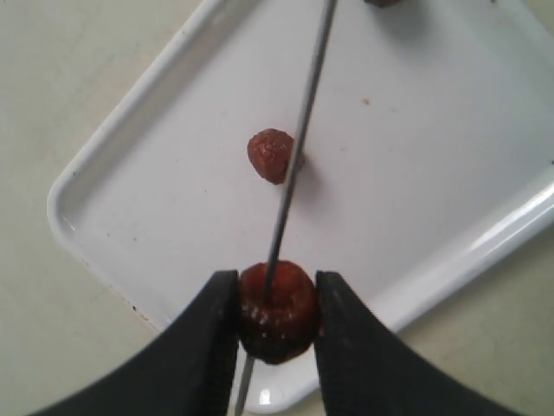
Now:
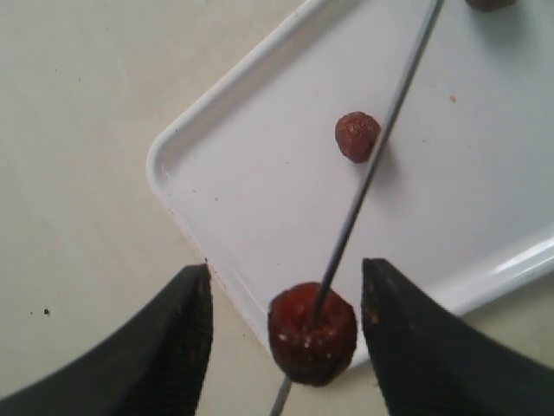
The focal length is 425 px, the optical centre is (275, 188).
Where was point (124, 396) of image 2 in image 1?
on the gripper
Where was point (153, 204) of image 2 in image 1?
[65, 258]
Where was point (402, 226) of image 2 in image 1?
[336, 240]
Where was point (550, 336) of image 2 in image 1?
[500, 329]
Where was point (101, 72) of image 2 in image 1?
out of view
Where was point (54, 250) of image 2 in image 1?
out of view
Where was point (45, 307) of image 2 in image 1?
out of view
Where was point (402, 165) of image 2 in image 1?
[326, 177]
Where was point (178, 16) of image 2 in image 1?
[53, 44]
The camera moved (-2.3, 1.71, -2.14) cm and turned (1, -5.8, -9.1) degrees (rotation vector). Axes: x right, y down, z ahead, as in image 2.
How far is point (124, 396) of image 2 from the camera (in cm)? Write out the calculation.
Same point in image 1: it moves with the camera, so can't triangulate
Depth by eye ≈ 6.5 cm
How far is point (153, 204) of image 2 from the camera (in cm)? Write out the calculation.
Same point in image 1: (65, 258)
Lens distortion: small
Corrected for the turn = (65, 258) rotated by (-1, 5.8, 9.1) degrees = (107, 233)
Disparity in x = 107 - 153 = -46 px
Pixels from centre = 107 - 275 = -168 px
Depth = (focal length * move right - pixels from centre * move ahead) / disparity = (425 * (-2.3) - (-168) * (-2.14)) / (-46) = (-977.5 - 359.52) / (-46) = -1337.02 / (-46) = 29.1 cm
